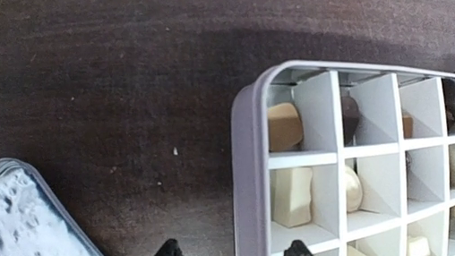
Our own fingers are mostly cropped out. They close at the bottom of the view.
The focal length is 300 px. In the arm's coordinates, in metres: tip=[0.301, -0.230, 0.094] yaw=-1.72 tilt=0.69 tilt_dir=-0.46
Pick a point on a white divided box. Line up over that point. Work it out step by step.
White divided box: at (413, 200)
Spot straight below the gripper: (199, 216)
Error right in the picture ≈ 0.151 m
Error up in the picture ≈ 0.000 m
Picture right, in the arm's axes = (cos(yaw), sin(yaw)) = (cos(-1.72), sin(-1.72)) = (-0.149, -0.989)
Picture up, in the arm's axes = (-sin(yaw), cos(yaw)) = (0.989, -0.149)
Move = error right · picture right + error up · picture up = 0.151 · (-0.149, -0.989) + 0.000 · (0.989, -0.149) = (-0.022, -0.149) m
Goal = tip + move = (0.301, -0.230) + (-0.022, -0.149) = (0.279, -0.379) m
Length of the move = √((-0.022)² + (-0.149)²) = 0.151 m
Already lined up (within 0.02 m)? 0.151 ≥ 0.02, so no
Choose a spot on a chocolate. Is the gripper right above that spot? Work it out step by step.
Chocolate: at (351, 112)
Spot straight below the gripper: (199, 216)
Error right in the picture ≈ 0.092 m
Error up in the picture ≈ 0.064 m
Picture right, in the arm's axes = (cos(yaw), sin(yaw)) = (cos(-1.72), sin(-1.72)) = (-0.149, -0.989)
Picture up, in the arm's axes = (-sin(yaw), cos(yaw)) = (0.989, -0.149)
Move = error right · picture right + error up · picture up = 0.092 · (-0.149, -0.989) + 0.064 · (0.989, -0.149) = (0.050, -0.101) m
Goal = tip + move = (0.301, -0.230) + (0.050, -0.101) = (0.351, -0.331) m
Length of the move = √(0.050² + (-0.101)²) = 0.113 m
Lined up (within 0.02 m)? 0.113 ≥ 0.02, so no
